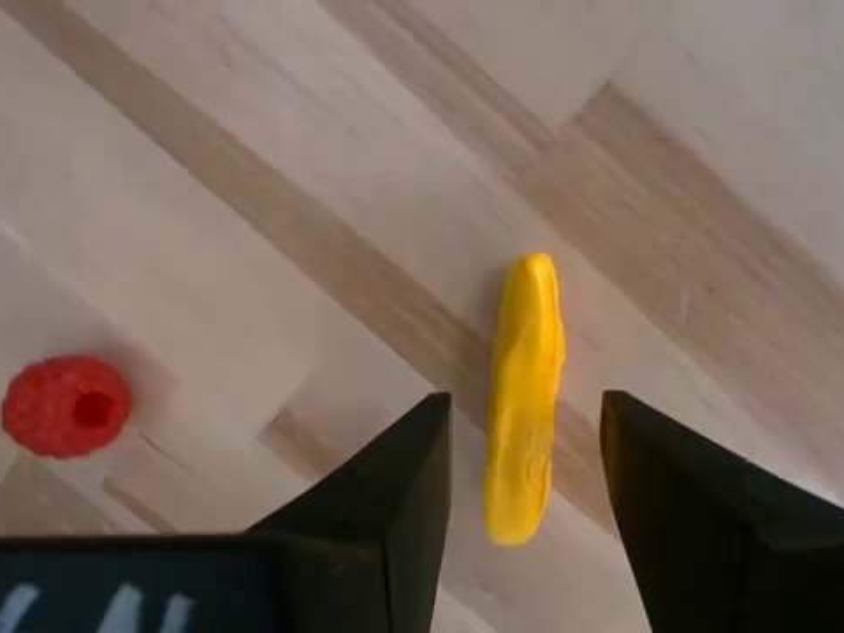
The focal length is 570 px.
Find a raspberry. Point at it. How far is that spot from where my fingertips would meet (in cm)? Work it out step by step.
Where the fingertips would meet: pixel (534, 414), depth ≈ 10.9 cm
Raspberry: pixel (65, 405), depth ≈ 12.2 cm
Ahead = object depth - fingertip depth = 12.2 - 10.9 = 1.3 cm
Right of the fingertips ≈ -10.1 cm
Down from the fingertips ≈ 0.1 cm
Straight-line distance = sqrt(ahead^2 + right^2 + down^2) = sqrt(1.3^2 + (-10.1)^2 + 0.1^2) = 10.2 cm
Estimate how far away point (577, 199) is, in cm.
10.9
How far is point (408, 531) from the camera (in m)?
0.067
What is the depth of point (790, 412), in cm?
11.8
